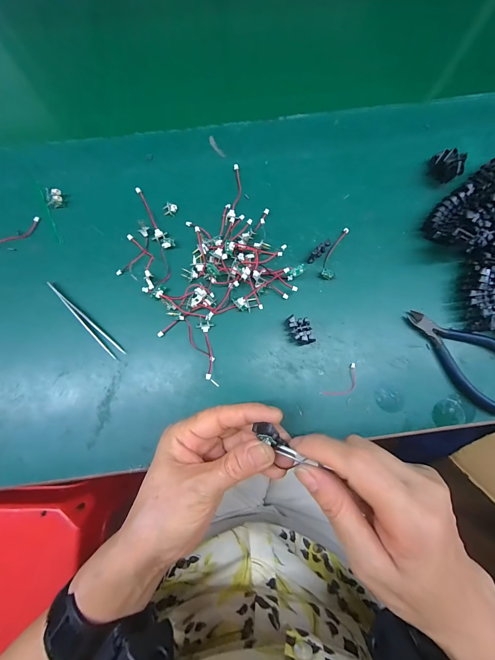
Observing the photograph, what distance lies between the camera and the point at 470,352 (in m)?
0.28

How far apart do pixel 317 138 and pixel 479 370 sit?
0.30 meters

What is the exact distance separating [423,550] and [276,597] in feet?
0.64

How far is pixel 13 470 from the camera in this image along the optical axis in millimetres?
258

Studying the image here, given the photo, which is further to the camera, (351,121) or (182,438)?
(351,121)

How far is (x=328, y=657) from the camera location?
0.18 m

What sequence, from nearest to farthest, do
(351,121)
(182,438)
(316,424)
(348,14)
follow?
(182,438), (316,424), (351,121), (348,14)

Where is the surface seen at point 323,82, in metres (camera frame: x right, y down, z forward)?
(0.253, -0.824, 0.958)

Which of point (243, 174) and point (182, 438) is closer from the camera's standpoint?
point (182, 438)

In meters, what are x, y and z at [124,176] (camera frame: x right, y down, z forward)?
(-0.131, -0.164, 0.307)

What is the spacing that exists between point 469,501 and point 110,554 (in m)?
0.42

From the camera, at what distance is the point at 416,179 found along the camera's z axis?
31.3 cm

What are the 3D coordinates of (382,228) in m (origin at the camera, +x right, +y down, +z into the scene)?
(0.141, -0.106, 0.300)

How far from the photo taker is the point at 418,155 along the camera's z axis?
0.32m

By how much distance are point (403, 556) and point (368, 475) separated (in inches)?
1.75

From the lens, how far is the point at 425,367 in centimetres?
27.5

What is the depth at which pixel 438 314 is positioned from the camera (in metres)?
0.28

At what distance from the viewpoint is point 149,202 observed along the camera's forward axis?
303 mm

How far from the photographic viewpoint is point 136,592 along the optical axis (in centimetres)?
20.8

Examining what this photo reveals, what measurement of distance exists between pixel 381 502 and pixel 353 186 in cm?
29.6

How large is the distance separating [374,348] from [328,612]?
0.816 feet

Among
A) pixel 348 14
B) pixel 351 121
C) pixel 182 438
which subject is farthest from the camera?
pixel 348 14

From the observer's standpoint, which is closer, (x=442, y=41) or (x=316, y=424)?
(x=316, y=424)
